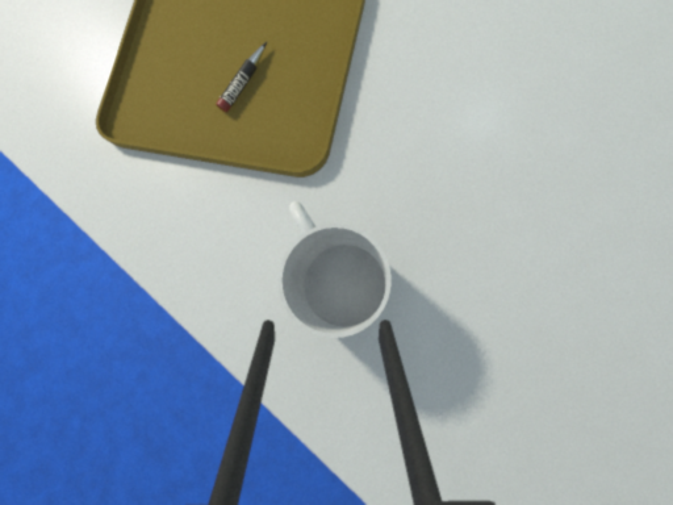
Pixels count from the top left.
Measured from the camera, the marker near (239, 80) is 0.341 metres away.
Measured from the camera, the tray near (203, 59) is 0.365 metres away.
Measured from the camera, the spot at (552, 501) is 0.263 metres away.
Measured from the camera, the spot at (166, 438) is 1.206 metres away.
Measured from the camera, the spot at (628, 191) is 0.290 metres away.
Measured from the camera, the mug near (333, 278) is 0.308 metres away.
